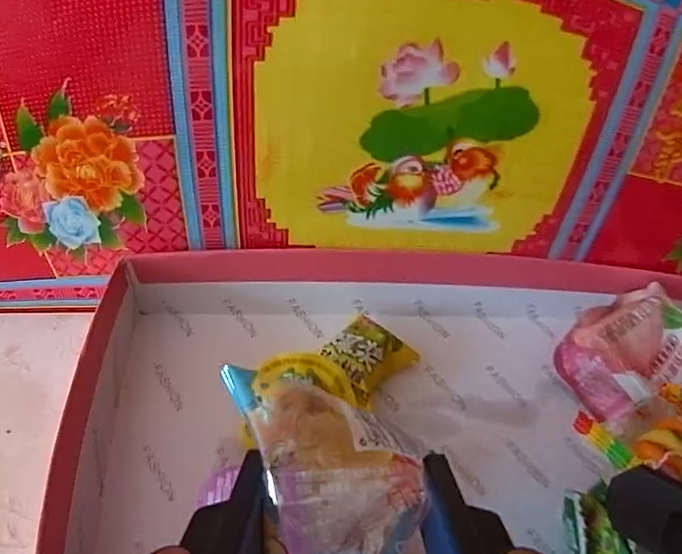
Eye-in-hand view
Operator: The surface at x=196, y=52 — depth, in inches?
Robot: Around 5.3 inches.
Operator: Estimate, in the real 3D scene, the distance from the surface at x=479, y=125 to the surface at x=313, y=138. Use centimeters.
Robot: Close to 5.5 centimeters.
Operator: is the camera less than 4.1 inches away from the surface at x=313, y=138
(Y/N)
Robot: N.
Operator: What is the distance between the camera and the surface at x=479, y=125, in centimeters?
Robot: Close to 15.7 centimeters.
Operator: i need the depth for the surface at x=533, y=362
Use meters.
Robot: 0.198 meters.
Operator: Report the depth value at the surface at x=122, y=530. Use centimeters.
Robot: Close to 13.4 centimeters.
